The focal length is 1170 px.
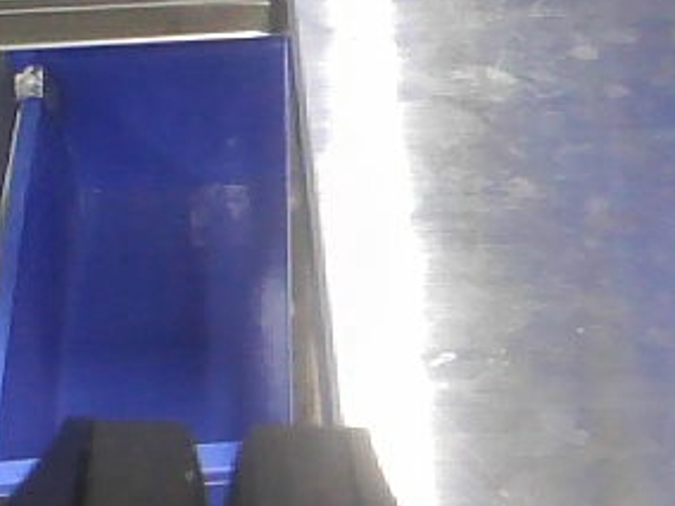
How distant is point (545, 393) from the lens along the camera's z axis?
10.35 inches

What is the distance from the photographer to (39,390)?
34.56 inches

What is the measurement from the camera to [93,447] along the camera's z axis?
4.36 inches

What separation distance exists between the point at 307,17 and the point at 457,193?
0.11 m

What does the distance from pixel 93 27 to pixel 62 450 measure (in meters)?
0.51

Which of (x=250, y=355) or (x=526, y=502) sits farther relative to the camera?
(x=250, y=355)

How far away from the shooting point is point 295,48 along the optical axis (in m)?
0.38

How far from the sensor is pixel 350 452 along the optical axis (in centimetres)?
11.3

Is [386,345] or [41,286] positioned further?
[41,286]

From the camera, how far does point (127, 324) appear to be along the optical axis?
3.311ft

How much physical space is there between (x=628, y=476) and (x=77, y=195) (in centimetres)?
92.2

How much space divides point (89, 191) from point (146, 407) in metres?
0.27

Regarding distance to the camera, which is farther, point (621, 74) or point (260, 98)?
point (260, 98)

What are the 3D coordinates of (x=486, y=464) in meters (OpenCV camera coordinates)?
(0.030, 0.043, 0.246)

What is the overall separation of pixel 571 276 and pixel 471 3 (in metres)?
0.14

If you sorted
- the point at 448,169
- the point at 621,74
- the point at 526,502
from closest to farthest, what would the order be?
the point at 526,502 → the point at 448,169 → the point at 621,74

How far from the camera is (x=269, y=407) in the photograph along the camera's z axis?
3.130 feet

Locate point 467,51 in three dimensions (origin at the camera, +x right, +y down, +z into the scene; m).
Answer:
(0.040, -0.063, 0.377)

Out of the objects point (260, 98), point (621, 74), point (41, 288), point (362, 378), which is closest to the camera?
point (362, 378)

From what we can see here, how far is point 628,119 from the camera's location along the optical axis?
1.135ft

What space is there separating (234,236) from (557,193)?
801 mm

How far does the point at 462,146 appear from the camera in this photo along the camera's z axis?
336 mm

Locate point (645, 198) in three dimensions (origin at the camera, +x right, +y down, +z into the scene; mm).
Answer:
(78, -14, 317)
